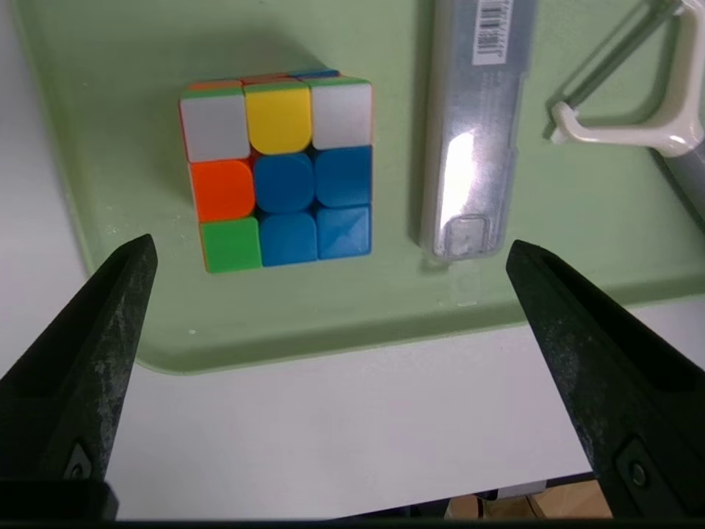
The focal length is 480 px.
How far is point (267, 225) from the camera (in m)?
0.15
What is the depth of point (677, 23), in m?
0.19
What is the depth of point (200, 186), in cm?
14.0
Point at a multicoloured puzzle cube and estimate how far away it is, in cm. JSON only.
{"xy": [280, 126], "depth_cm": 13.6}
